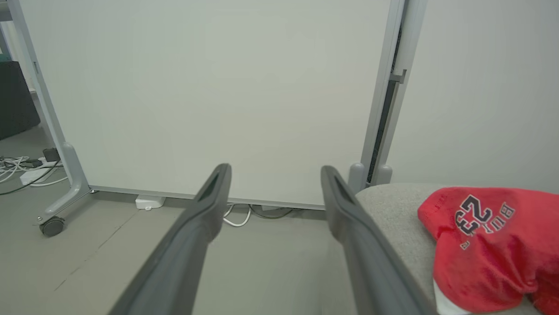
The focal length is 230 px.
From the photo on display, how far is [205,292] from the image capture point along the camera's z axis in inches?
21.73

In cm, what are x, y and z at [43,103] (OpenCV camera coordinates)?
(-75.0, -17.3, 68.5)

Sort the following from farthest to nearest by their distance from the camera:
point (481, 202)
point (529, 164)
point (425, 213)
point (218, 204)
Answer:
point (529, 164), point (425, 213), point (481, 202), point (218, 204)

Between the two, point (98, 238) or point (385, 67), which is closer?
point (385, 67)

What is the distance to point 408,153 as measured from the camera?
2.085 ft

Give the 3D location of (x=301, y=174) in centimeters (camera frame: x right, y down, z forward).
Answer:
(6.7, 5.1, 70.2)

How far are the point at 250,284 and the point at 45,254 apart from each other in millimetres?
615

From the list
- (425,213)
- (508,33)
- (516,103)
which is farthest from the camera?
(516,103)

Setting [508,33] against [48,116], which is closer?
[508,33]

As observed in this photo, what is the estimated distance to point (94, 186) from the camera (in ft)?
2.69

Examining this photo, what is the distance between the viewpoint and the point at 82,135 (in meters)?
0.73

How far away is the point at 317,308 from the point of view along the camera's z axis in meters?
0.53

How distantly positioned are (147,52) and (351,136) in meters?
0.59

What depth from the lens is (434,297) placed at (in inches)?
7.82

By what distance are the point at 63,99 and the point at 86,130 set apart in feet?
0.36

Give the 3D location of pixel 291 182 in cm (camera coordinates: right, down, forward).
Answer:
(3.6, 7.7, 71.8)

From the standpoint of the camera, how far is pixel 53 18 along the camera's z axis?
0.57 metres

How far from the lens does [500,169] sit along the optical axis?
624 millimetres

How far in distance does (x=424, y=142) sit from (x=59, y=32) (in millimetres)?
1039

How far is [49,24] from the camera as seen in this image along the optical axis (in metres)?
0.58

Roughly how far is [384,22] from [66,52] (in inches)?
32.99

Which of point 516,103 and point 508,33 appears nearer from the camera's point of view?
point 508,33

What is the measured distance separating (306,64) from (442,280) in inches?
19.94
